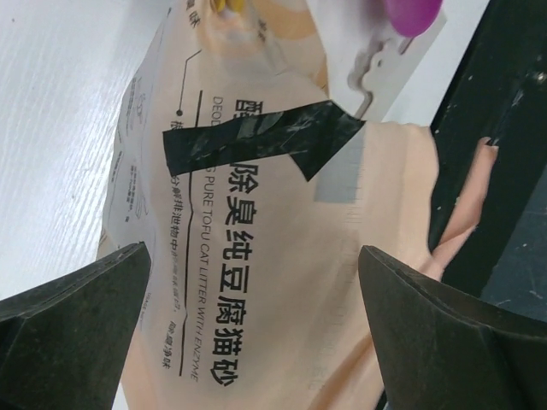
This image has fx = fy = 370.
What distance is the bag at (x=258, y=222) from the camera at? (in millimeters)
146mm

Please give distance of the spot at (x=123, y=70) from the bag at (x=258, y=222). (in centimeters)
19.0cm

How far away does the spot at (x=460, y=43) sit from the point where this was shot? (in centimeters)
33.3cm

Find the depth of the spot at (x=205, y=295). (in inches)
5.7in

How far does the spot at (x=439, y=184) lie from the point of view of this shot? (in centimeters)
35.1cm

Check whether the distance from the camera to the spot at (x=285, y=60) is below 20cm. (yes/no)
yes

